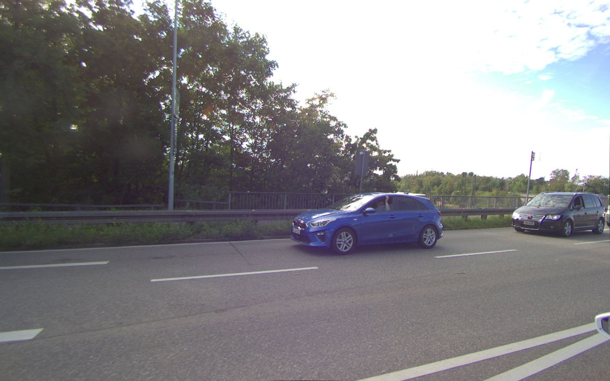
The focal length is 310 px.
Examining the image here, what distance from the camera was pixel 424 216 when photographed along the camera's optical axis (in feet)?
27.5

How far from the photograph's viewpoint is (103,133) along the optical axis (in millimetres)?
11836

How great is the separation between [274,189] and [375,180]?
23.4 feet

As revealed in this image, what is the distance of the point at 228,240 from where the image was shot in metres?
8.69

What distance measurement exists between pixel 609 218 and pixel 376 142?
40.4ft

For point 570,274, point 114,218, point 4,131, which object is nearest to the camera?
point 570,274

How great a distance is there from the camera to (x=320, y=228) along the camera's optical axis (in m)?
7.33

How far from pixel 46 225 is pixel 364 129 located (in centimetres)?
1628

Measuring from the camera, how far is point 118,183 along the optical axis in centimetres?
1388

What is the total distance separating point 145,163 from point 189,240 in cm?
567

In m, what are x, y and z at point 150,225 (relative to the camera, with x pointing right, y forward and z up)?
(-4.35, 8.66, -0.86)

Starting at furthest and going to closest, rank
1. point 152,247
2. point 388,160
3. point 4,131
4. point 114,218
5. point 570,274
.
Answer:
point 388,160
point 4,131
point 114,218
point 152,247
point 570,274

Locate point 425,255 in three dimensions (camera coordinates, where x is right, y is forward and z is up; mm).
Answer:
(2709, 7166, -1378)

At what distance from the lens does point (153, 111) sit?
1199 cm

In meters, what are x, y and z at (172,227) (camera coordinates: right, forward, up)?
(-3.79, 8.76, -0.93)

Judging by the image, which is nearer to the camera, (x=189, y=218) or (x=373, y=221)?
(x=373, y=221)

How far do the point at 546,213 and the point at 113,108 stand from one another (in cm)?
1749

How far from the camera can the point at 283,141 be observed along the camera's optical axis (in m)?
14.7

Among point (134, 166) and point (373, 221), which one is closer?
point (373, 221)

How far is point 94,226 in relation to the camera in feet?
27.2

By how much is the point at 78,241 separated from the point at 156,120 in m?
6.26

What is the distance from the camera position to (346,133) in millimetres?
17935

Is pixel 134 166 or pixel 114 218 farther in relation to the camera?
pixel 134 166
